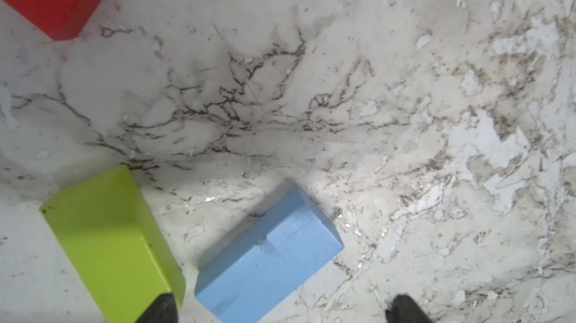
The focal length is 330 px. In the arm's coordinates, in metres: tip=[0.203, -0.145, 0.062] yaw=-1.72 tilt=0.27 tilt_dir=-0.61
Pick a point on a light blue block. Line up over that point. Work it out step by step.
Light blue block: at (290, 243)
Where the gripper would land: (267, 229)
Error right in the image ≈ 0.009 m
Error up in the image ≈ -0.006 m
Image right, in the arm's axes = (cos(yaw), sin(yaw)) = (cos(-1.72), sin(-1.72)) = (-0.149, -0.989)
Image up, in the arm's axes = (-sin(yaw), cos(yaw)) = (0.989, -0.149)
Move = error right × image right + error up × image up = 0.009 × (-0.149, -0.989) + (-0.006) × (0.989, -0.149) = (-0.007, -0.008) m
Goal = tip + move = (0.203, -0.145) + (-0.007, -0.008) = (0.196, -0.153) m
Length of the move = √((-0.007)² + (-0.008)²) = 0.011 m
Lined up to begin with (within 0.02 m)? 0.011 < 0.02, so yes
